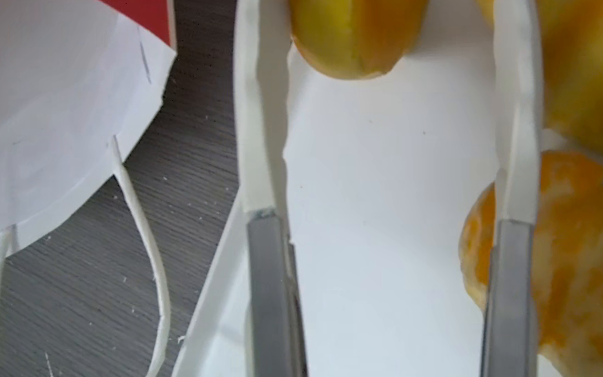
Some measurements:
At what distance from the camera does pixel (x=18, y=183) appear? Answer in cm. 26.3 centimeters
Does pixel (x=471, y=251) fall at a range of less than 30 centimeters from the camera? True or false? true
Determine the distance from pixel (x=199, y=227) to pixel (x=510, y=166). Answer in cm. 19.4 centimeters
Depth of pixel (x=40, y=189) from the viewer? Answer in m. 0.255 meters
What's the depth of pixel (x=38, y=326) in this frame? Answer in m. 0.314 meters
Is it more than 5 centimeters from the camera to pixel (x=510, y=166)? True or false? true
